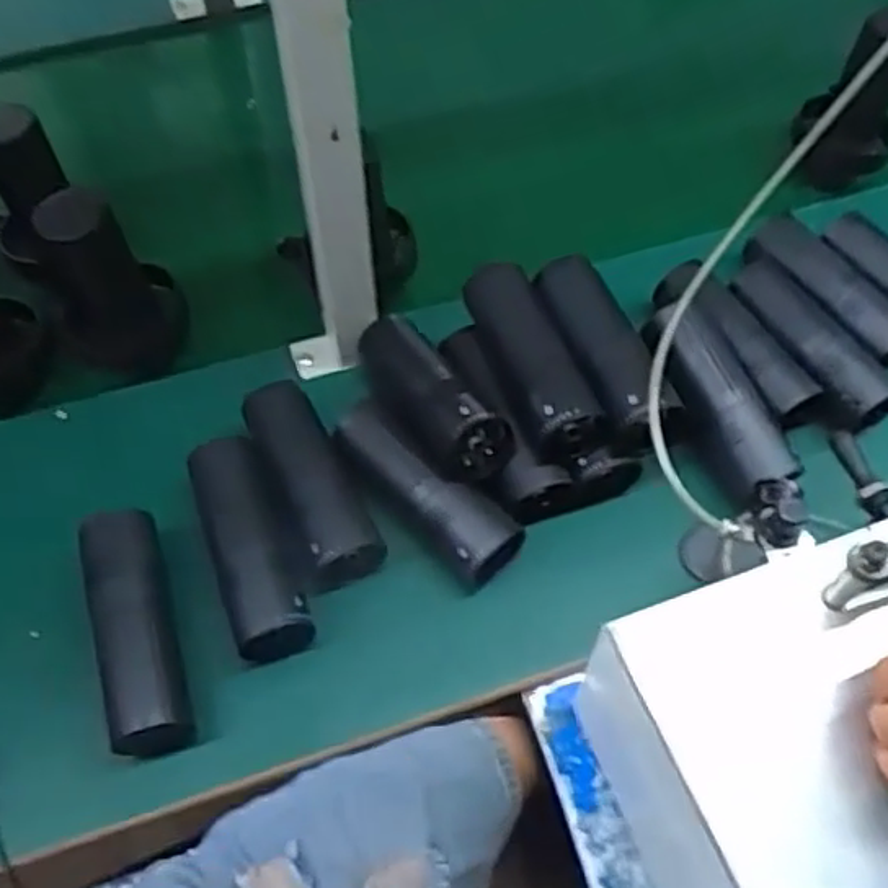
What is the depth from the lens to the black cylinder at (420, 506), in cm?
69.9
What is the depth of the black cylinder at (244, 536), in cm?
66.9
